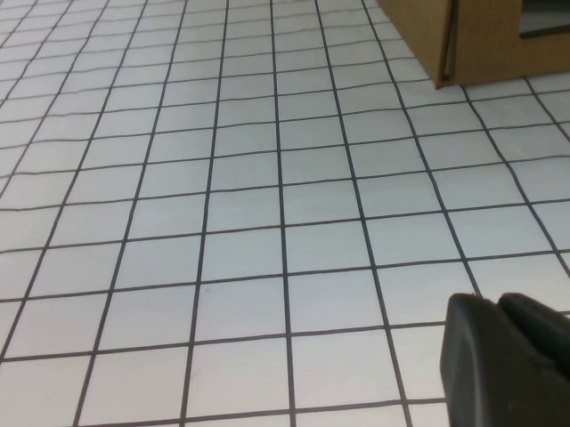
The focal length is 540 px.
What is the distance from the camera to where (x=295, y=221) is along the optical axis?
12.62 inches

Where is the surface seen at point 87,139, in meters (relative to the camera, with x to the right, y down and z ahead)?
(-0.144, -0.061, 0.408)

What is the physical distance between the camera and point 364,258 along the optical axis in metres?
0.295

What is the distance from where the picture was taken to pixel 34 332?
0.277 metres

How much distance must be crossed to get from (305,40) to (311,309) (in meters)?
0.314

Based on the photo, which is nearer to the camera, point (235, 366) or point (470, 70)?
point (235, 366)

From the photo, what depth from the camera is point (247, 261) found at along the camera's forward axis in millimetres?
300

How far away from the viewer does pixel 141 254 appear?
0.311 m

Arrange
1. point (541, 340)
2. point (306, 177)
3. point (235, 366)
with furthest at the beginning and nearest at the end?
point (306, 177) → point (235, 366) → point (541, 340)

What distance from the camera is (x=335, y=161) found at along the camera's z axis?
36.1cm

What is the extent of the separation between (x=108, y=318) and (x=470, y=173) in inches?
9.10

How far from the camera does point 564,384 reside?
0.268 feet

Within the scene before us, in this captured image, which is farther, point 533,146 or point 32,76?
point 32,76

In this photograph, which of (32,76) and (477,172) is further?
(32,76)

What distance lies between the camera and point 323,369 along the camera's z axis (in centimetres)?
24.6

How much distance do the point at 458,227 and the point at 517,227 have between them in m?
0.032

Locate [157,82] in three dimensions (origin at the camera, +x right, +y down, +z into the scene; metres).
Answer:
(-0.105, -0.119, 0.466)

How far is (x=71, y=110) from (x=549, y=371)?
0.429 m

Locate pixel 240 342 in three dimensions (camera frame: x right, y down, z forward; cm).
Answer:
(-1.9, 5.9, 26.1)

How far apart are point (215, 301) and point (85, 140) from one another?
0.647ft

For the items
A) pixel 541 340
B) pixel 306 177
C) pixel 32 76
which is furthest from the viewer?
pixel 32 76

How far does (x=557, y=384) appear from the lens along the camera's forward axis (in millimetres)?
82

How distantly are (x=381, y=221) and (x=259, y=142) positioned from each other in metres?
0.117
